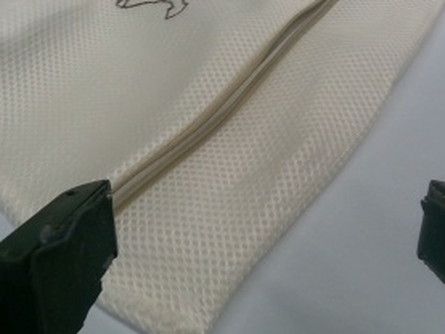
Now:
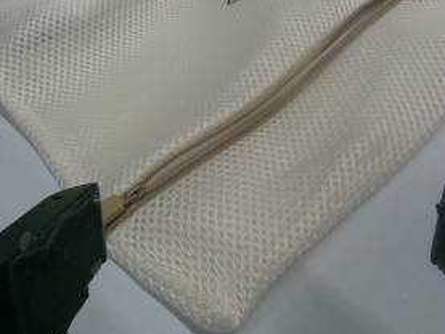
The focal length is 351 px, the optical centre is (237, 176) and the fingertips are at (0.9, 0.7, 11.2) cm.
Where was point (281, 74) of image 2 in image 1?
[224, 88]
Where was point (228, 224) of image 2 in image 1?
[186, 240]
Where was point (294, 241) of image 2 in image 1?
[249, 250]
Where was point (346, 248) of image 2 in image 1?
[297, 251]
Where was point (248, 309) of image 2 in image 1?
[212, 320]
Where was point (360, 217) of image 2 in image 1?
[308, 220]
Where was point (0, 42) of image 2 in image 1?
out of view
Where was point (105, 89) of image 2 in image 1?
[46, 113]
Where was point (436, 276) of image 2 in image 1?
[392, 273]
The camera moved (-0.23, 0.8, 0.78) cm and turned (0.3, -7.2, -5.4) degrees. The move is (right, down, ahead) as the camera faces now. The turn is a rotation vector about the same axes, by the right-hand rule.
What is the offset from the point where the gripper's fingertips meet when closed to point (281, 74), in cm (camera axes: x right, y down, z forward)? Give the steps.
In image 1: (224, 88)
Lens distortion: small
Corrected for the turn = (224, 88) rotated by (-0.3, 7.2, 5.4) degrees = (276, 91)
Shift in y = 91 - 74 = 17 px
Pixels from centre = 91 - 176 = -85 px
Depth = (focal length * move down - pixels from centre * move ahead) / shift = (351 * 0.8 - (-85) * 0.78) / 17 = (280.8 - (-66.3)) / 17 = 347.1 / 17 = 20.4 cm
Right of the camera = (x - centre x) * depth / focal length = (281 - 237) * 20.4 / 351 = 2.6 cm
Down from the camera = (y - centre y) * depth / focal length = (74 - 176) * 20.4 / 351 = -5.9 cm
Offset = (right, down, depth) - fingertips = (2.6, -5.9, 20.4) - (0.9, 0.7, 11.2) = (1.7, -6.6, 9.2) cm
Between the fingers? no
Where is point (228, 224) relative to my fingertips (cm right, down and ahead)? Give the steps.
In image 1: (186, 240)
Lens distortion: small
Corrected for the turn = (186, 240) rotated by (-0.3, 7.2, 5.4) degrees = (225, 238)
Shift in y = 238 - 224 = 14 px
Pixels from centre = 238 - 176 = 62 px
Depth = (focal length * move down - pixels from centre * move ahead) / shift = (351 * 0.8 - 62 * 0.78) / 14 = (280.8 - 48.36) / 14 = 232.44 / 14 = 16.6 cm
Right of the camera = (x - centre x) * depth / focal length = (228 - 237) * 16.6 / 351 = -0.4 cm
Down from the camera = (y - centre y) * depth / focal length = (224 - 176) * 16.6 / 351 = 2.3 cm
Offset = (right, down, depth) - fingertips = (-0.4, 2.3, 16.6) - (0.9, 0.7, 11.2) = (-1.3, 1.6, 5.4) cm
Between the fingers? no
